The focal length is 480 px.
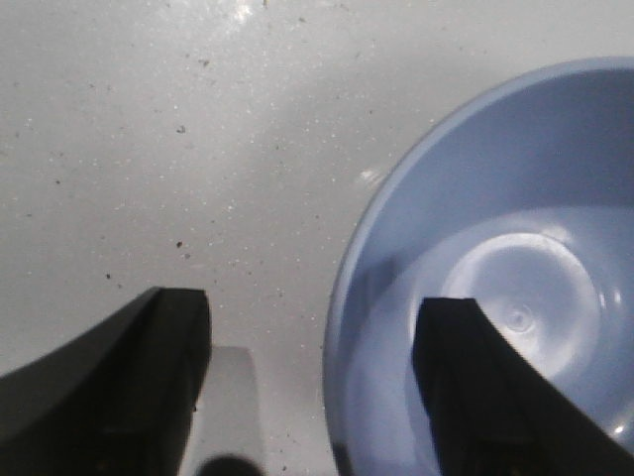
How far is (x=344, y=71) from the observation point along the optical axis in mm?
164

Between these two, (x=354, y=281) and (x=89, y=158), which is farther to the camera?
(x=89, y=158)

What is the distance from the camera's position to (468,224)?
16.1 centimetres

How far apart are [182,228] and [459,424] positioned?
10.7 centimetres

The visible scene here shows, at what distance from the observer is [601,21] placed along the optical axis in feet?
0.557

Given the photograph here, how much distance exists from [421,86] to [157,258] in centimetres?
10.5

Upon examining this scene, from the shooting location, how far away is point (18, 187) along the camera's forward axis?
15.6 cm

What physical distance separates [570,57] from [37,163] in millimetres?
181

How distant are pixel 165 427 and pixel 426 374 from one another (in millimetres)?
54

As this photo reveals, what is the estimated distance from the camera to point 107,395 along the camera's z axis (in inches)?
3.06

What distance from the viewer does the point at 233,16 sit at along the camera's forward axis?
16.2 centimetres

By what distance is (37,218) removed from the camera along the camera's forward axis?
0.156 m

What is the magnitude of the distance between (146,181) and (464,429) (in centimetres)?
12.1

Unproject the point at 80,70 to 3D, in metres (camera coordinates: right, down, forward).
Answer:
(-0.077, -0.047, 0.158)

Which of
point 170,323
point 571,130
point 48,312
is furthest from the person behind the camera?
point 48,312

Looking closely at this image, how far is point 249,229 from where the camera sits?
160 mm

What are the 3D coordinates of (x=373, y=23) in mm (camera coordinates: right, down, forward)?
(19, -65, 165)

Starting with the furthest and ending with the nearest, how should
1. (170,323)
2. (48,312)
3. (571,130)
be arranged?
(48,312) > (571,130) > (170,323)

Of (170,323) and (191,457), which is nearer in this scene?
(170,323)

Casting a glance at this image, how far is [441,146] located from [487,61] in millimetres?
73

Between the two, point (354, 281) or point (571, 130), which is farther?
point (571, 130)

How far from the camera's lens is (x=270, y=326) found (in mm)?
159

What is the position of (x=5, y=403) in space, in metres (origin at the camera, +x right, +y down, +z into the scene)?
(-0.043, 0.026, 0.068)
